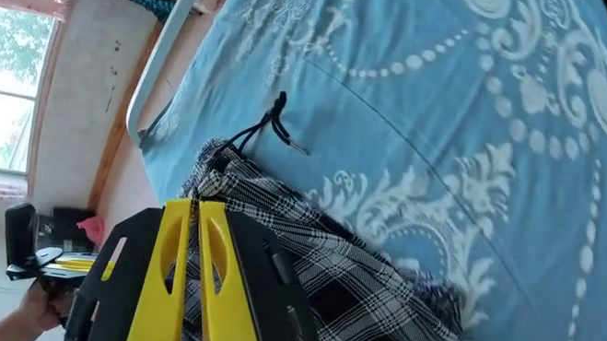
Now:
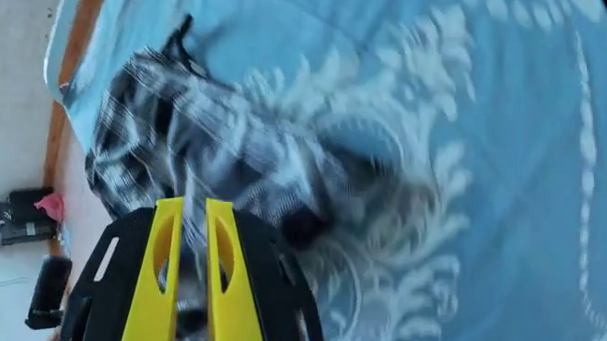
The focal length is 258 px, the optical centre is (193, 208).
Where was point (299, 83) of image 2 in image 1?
[379, 190]
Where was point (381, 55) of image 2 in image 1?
[446, 180]
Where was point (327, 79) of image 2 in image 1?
[402, 192]
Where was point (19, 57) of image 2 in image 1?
[85, 83]
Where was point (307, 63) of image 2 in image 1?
[388, 174]
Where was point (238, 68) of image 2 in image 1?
[329, 164]
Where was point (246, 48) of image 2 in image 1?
[336, 148]
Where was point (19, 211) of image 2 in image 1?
[60, 227]
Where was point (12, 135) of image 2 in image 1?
[66, 154]
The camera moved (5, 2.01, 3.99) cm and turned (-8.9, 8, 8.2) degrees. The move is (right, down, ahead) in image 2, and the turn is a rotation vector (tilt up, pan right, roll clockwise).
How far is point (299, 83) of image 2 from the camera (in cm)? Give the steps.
Same point in image 1: (379, 190)
Lens distortion: too large to triangulate
Depth by eye ≈ 15.1 cm
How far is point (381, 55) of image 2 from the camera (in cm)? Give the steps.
Same point in image 1: (446, 180)
Lens distortion: too large to triangulate
Depth by eye ≈ 10.9 cm
